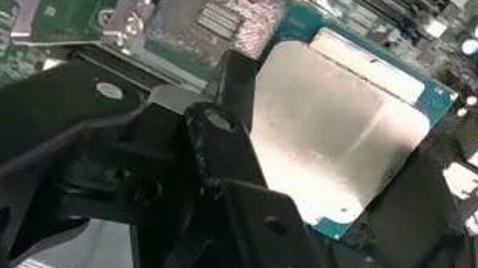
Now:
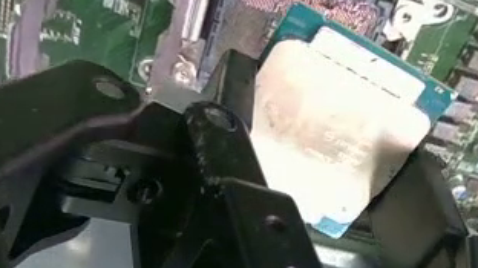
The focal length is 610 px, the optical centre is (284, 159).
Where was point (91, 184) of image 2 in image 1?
on the gripper
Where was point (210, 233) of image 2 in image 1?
on the gripper
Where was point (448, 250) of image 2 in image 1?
on the gripper
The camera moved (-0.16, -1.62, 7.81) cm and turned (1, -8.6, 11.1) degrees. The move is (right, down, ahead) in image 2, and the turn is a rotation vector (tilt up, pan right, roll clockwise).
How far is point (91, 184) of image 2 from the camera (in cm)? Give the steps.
Match in image 1: it moves with the camera, so can't triangulate
Estimated depth ~ 10.3 cm
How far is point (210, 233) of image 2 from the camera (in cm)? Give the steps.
Match in image 1: it moves with the camera, so can't triangulate
Estimated depth ~ 9.0 cm
